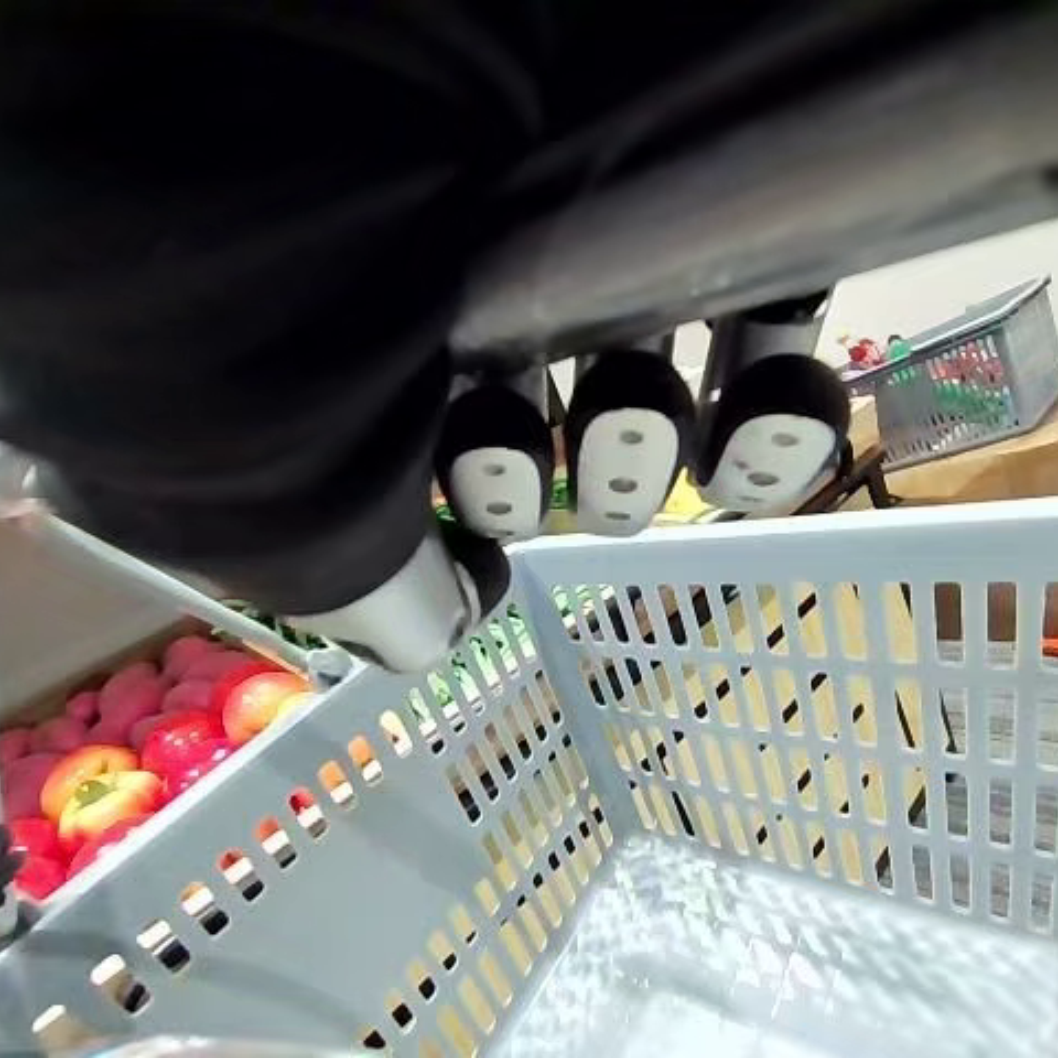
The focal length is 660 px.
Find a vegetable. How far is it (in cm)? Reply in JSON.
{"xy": [91, 761], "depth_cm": 63.7}
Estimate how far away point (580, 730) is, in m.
0.363
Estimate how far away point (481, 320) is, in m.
0.069
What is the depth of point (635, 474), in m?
0.099
